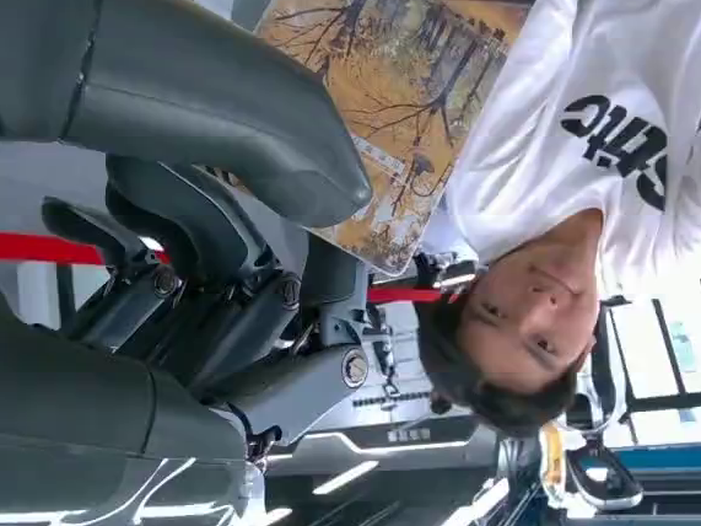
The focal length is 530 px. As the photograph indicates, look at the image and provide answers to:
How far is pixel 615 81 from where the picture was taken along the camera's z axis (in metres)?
0.711

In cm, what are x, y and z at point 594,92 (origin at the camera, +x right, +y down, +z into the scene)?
(31.7, -22.2, 70.4)

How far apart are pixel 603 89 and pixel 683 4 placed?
0.501 ft

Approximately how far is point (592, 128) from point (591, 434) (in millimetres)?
1317

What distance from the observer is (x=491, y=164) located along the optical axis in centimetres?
67.0

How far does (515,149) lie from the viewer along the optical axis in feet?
2.194

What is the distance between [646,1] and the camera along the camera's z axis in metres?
0.705

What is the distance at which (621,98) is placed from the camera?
2.335 feet

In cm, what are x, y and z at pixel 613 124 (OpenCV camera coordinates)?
(34.4, -18.1, 71.1)

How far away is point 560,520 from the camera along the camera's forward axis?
4216mm

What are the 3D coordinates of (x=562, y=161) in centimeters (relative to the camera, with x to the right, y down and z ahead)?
(27.5, -13.2, 70.2)

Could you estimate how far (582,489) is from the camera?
6.046ft

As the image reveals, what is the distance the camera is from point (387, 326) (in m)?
6.992

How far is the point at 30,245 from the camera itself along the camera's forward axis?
0.883m
